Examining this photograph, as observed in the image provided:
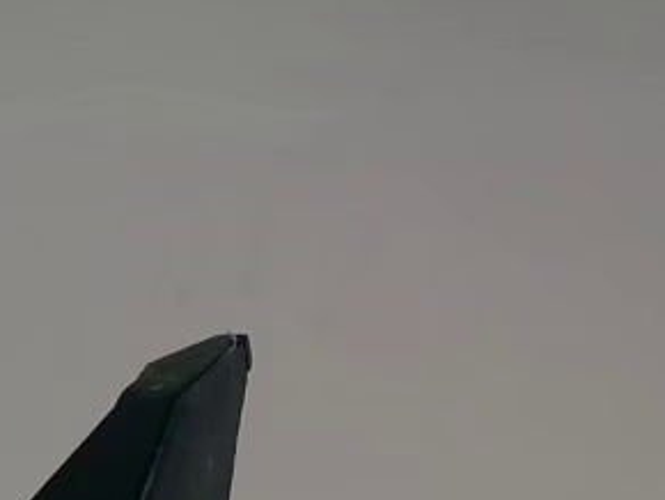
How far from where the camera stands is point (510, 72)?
1.617ft

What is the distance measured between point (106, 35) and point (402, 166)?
16.5 cm

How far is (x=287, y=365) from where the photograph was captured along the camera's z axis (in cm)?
28.6

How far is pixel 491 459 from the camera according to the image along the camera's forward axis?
0.27 m

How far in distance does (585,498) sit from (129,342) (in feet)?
0.48

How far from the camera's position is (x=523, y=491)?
0.841 ft

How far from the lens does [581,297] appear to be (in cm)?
33.7

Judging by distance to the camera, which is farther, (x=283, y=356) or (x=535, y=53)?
(x=535, y=53)

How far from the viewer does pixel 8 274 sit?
0.993 feet

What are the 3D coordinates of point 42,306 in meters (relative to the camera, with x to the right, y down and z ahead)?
(-0.089, 0.018, 0.292)

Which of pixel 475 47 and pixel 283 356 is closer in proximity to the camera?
pixel 283 356

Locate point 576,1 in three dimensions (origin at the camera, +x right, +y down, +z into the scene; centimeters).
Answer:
(16.6, -16.8, 60.5)

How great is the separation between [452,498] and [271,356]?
0.07 m

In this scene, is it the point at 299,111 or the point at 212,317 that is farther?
the point at 299,111

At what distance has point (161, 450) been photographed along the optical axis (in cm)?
9.1

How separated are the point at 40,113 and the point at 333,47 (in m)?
0.16

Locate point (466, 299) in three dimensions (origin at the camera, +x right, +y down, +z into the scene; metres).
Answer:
(0.049, 0.018, 0.325)

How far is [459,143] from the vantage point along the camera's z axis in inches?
16.47

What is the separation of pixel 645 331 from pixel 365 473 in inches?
5.20

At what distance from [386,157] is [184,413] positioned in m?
0.31

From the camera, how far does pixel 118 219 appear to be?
1.095 ft
